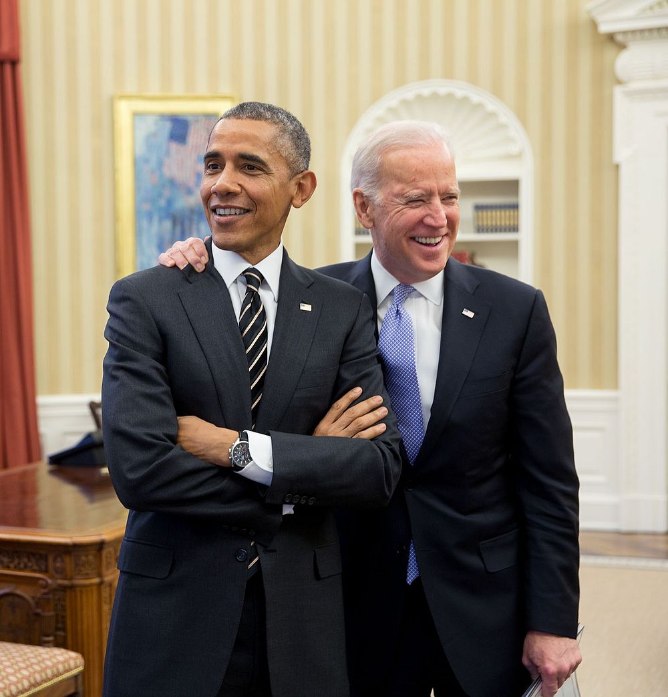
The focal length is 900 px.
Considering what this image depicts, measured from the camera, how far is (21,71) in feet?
22.0

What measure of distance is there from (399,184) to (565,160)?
4.95 m

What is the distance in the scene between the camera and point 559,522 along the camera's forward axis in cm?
188

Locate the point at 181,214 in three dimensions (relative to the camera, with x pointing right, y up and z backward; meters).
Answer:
(-1.15, 1.00, -6.77)

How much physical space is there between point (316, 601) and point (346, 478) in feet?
0.78

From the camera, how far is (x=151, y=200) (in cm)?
675

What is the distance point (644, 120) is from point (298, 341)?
17.6ft

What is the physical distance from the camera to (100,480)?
12.7 ft

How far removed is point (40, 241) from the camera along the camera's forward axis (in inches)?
267

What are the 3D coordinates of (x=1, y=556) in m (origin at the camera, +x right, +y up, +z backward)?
(-1.10, -0.69, -2.99)

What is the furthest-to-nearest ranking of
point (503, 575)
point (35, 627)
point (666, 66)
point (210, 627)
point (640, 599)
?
1. point (666, 66)
2. point (640, 599)
3. point (35, 627)
4. point (503, 575)
5. point (210, 627)

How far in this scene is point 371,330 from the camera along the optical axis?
183 centimetres

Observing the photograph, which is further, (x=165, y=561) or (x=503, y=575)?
(x=503, y=575)

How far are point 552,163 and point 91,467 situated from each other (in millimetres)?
4006

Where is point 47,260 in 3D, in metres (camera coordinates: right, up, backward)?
(-2.17, 0.66, -6.80)

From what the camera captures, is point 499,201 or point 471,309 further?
point 499,201

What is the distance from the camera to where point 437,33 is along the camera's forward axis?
6.61 metres

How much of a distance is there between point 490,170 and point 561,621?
5.23m

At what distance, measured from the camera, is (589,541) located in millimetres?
6199

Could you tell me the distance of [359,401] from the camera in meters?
1.74

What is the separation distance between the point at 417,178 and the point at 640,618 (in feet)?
11.9

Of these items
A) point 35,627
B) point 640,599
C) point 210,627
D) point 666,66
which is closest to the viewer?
point 210,627
